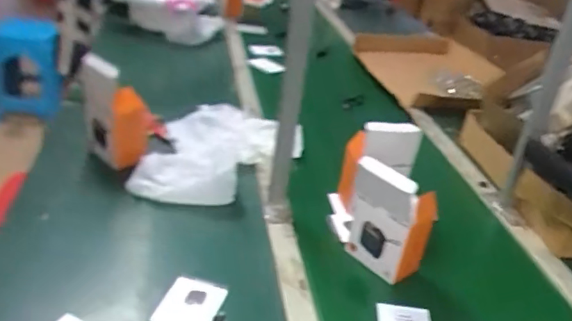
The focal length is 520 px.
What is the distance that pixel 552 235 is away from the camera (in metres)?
0.863

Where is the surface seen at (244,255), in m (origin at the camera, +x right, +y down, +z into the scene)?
(-0.060, 0.137, 0.756)

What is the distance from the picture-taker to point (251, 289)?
2.296 feet

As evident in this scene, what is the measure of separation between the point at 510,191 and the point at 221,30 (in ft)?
2.966

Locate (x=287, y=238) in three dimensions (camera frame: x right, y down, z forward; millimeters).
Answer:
(2, 120, 800)

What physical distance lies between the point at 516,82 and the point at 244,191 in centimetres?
63.5

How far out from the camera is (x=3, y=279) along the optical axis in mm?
680

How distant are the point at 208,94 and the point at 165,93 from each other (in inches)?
5.90

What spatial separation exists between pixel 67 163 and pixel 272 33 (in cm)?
111.7

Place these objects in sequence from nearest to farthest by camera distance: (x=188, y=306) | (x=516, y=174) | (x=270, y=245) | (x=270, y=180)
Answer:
1. (x=188, y=306)
2. (x=270, y=245)
3. (x=516, y=174)
4. (x=270, y=180)

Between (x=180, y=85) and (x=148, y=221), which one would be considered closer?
(x=148, y=221)

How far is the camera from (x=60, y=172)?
86.8 centimetres

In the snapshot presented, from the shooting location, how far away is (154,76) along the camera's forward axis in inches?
63.61

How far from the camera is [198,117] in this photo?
1041 mm

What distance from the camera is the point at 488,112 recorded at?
3.667ft

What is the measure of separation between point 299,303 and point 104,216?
0.330 meters

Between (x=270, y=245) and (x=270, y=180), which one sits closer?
(x=270, y=245)

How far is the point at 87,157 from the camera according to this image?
0.905m

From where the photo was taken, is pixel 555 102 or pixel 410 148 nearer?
pixel 410 148

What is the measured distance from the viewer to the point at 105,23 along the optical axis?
1609 millimetres

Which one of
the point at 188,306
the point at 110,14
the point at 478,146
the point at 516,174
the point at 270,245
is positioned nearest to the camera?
the point at 188,306

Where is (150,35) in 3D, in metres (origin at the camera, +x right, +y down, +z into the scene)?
(-0.390, -0.359, 1.522)

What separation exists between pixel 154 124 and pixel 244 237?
0.349 metres
